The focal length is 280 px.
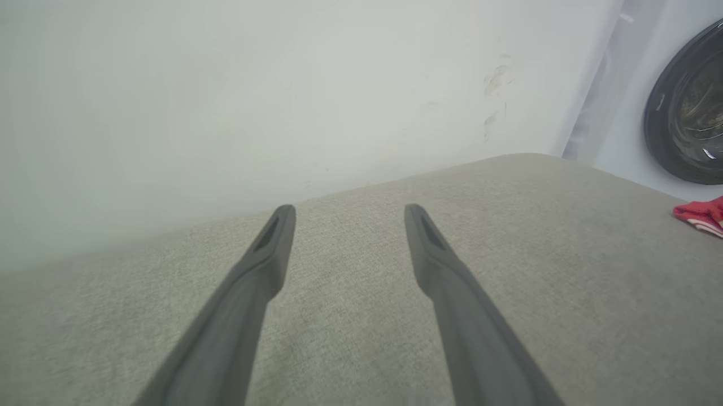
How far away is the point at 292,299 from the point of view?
182 mm

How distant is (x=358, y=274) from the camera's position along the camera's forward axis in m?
0.204

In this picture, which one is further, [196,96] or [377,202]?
[196,96]

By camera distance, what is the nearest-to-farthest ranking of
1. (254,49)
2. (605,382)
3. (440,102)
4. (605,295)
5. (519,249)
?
(605,382)
(605,295)
(519,249)
(254,49)
(440,102)

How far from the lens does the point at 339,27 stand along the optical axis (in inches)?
16.00

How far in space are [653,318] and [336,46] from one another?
0.455 metres

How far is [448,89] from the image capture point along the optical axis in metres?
0.569

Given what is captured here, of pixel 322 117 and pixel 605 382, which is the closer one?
pixel 605 382

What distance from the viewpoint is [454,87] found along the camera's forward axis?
1.887ft

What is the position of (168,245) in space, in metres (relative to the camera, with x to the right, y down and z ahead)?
(-0.168, 0.047, 0.240)

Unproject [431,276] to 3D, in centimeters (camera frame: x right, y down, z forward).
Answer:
(2.1, 2.5, 8.1)

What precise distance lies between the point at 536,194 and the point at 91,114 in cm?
53.1

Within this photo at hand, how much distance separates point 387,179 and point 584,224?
1.155 feet

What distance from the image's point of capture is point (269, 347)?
151 millimetres

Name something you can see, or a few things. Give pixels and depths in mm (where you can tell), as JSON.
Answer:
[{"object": "white wall", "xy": [254, 101], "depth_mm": 387}, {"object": "garment", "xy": [703, 216]}]

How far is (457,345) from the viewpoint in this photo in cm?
6.4

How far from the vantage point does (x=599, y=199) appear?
33.8 cm

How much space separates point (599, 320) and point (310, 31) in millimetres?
441
